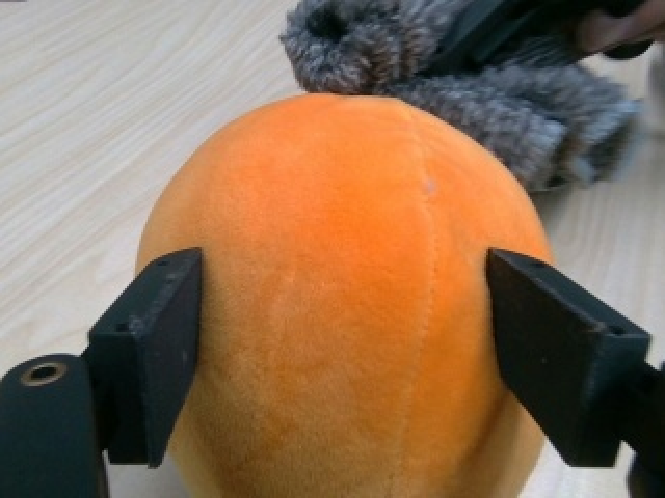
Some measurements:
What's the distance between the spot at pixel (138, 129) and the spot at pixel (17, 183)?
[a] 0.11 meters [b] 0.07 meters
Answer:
b
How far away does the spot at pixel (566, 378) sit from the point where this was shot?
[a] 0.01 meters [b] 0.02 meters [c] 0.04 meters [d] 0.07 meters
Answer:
d
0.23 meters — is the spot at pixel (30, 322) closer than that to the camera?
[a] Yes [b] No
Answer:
a
